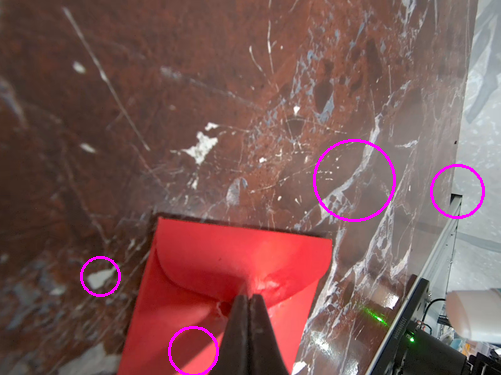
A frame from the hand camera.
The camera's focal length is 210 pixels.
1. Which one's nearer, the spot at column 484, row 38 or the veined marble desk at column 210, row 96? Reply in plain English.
The veined marble desk at column 210, row 96 is closer to the camera.
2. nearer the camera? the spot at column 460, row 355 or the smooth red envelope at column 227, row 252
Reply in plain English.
The smooth red envelope at column 227, row 252 sits closer.
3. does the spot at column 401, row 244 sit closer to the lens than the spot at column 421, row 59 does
no
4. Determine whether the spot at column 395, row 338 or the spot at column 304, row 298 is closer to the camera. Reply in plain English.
Looks like the spot at column 304, row 298.
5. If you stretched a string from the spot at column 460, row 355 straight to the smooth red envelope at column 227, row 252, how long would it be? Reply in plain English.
My estimate is 35.8 cm.
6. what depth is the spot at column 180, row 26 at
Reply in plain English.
Depth: 6.5 cm.
